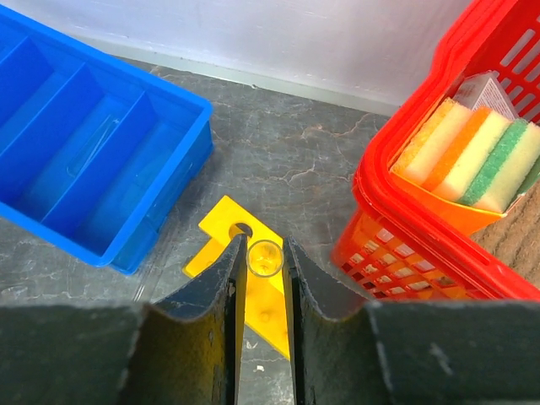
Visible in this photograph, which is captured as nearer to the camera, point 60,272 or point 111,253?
point 111,253

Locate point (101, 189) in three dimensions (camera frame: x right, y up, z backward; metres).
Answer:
(-0.194, 0.017, -0.383)

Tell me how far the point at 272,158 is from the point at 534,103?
0.985 feet

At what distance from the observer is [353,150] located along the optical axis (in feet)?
1.458

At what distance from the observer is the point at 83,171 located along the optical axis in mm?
339

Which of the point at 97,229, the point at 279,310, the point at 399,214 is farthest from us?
the point at 97,229

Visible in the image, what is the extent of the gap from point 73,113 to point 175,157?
0.572 feet

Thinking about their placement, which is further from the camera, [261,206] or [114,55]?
[114,55]

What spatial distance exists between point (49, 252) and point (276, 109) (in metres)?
0.330

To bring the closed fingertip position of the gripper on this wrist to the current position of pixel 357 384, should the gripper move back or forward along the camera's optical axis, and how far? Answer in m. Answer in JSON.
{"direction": "back", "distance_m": 0.107}

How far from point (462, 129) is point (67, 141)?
42.6 cm

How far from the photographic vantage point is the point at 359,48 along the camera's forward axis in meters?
0.420

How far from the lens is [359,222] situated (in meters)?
0.231

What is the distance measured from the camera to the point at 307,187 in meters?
0.420

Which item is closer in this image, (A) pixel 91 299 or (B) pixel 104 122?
(A) pixel 91 299

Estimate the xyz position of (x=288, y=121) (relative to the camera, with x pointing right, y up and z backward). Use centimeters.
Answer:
(2.7, 11.2, -45.2)

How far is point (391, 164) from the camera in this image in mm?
192

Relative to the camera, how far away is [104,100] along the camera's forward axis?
17.06 inches

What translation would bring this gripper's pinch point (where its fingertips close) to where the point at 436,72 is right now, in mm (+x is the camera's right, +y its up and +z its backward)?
(97, 91, -35)

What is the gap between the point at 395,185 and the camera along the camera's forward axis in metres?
0.158

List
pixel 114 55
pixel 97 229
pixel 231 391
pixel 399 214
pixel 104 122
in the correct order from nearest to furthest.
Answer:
pixel 231 391 < pixel 399 214 < pixel 97 229 < pixel 104 122 < pixel 114 55

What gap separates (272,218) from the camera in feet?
1.318

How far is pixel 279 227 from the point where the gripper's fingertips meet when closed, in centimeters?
25.0

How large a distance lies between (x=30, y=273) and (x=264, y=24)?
40.2 cm

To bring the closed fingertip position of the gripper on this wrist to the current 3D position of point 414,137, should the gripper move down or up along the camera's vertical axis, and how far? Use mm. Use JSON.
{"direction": "up", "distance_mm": 62}

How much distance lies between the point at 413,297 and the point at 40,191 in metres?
0.416

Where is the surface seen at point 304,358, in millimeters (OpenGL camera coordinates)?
(7, -32, -69)
